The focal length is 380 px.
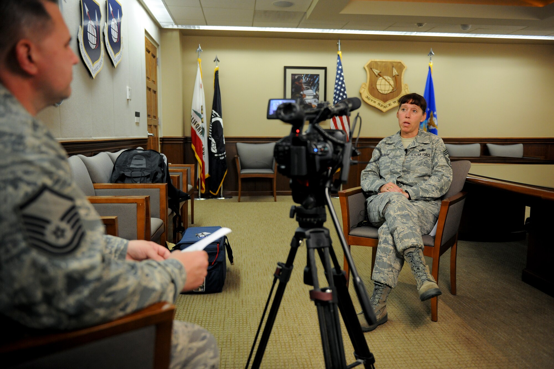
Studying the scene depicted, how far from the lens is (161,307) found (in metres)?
0.75

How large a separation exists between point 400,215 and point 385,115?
4.57 metres

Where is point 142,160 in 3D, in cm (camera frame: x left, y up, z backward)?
(105, 19, -294)

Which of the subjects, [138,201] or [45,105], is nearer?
[45,105]

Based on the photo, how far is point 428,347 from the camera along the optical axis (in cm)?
180

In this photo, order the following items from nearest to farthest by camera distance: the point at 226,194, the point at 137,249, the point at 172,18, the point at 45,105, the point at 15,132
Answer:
the point at 15,132, the point at 45,105, the point at 137,249, the point at 172,18, the point at 226,194

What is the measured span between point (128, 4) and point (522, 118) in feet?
21.0

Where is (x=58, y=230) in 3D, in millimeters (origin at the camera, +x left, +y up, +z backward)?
(354, -74, -612)

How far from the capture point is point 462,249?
328 centimetres

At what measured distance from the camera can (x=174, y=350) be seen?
873 millimetres

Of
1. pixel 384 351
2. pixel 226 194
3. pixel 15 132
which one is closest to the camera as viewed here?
pixel 15 132

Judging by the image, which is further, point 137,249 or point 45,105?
point 137,249

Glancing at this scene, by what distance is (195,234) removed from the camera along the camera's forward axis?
2.61m

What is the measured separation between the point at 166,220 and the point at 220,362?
48.5 inches

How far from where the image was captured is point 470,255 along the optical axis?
315cm

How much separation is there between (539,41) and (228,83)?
5.15 metres

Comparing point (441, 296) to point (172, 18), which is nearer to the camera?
point (441, 296)

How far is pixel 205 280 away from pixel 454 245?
159 cm

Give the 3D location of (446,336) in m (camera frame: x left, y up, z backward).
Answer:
(-0.85, -0.77, -1.90)

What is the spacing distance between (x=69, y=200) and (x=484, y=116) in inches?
279

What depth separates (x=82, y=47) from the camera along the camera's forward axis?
279 centimetres

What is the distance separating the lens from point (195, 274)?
2.87 feet

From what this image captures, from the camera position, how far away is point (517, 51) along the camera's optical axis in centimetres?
638
